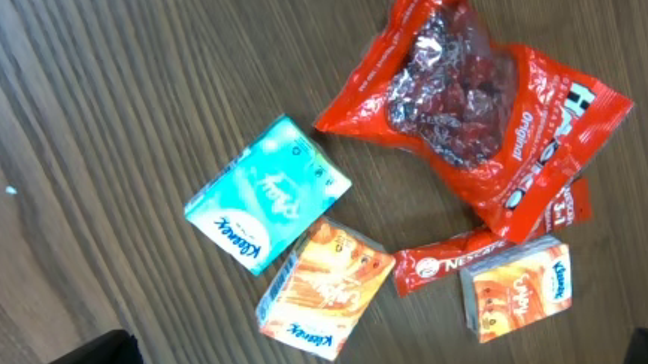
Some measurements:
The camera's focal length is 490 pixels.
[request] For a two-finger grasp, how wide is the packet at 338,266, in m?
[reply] 0.054 metres
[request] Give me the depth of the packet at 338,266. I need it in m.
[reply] 0.275 metres
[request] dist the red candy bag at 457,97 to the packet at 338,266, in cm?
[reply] 11.5 centimetres
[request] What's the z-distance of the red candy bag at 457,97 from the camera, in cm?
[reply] 26.4 centimetres
